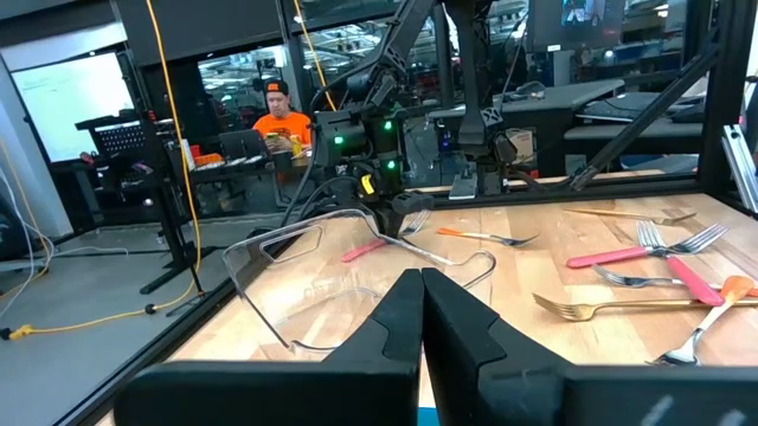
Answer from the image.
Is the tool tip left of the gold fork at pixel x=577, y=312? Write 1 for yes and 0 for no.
1

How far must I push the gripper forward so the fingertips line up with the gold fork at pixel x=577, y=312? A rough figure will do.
~233 millimeters

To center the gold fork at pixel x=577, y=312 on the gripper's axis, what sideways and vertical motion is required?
186 millimeters right / 168 millimeters down

